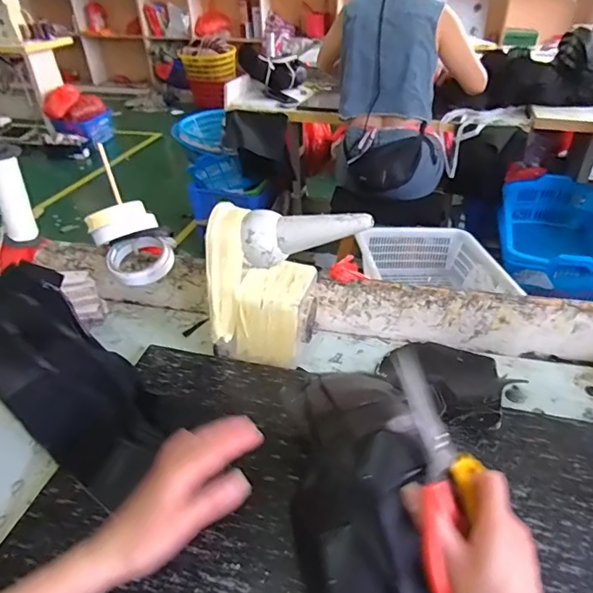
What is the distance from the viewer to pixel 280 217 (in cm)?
54.4

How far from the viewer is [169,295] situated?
750 millimetres

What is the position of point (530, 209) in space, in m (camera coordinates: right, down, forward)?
(1.009, -0.367, 1.914)

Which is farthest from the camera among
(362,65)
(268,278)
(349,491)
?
(362,65)

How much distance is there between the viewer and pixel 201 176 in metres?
2.388

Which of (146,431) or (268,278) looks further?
(268,278)

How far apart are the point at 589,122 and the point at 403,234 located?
920mm

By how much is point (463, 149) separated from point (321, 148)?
877 mm

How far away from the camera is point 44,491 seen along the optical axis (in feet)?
1.538

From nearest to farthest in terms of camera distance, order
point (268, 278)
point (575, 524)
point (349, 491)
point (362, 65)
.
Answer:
1. point (349, 491)
2. point (575, 524)
3. point (268, 278)
4. point (362, 65)

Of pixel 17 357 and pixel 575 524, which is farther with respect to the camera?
pixel 17 357

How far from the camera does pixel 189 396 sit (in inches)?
21.87

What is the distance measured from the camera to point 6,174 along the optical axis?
0.696 metres

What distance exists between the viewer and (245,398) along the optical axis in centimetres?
55.7

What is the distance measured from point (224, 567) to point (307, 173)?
2266 millimetres

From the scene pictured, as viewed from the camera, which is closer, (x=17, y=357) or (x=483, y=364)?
(x=17, y=357)

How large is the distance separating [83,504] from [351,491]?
0.284 meters

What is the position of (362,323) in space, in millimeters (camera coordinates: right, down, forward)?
(101, 43, 676)

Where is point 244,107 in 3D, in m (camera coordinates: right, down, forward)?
(-0.207, -0.769, 1.926)

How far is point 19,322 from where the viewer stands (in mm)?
501

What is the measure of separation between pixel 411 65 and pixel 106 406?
140.6 cm

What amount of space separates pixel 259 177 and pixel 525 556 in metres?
2.120

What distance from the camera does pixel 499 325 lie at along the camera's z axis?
62.1 cm
